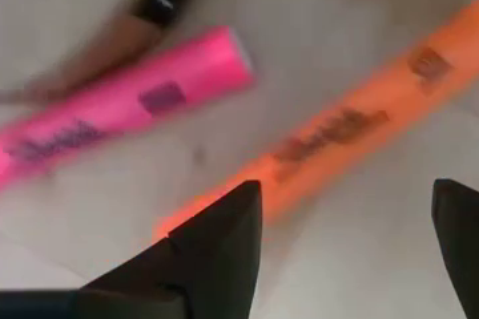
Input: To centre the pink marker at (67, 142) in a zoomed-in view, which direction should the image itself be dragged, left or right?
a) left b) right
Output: b) right
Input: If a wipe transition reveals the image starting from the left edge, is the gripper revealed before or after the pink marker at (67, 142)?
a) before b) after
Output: b) after
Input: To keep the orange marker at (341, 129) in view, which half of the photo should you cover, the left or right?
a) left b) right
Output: a) left
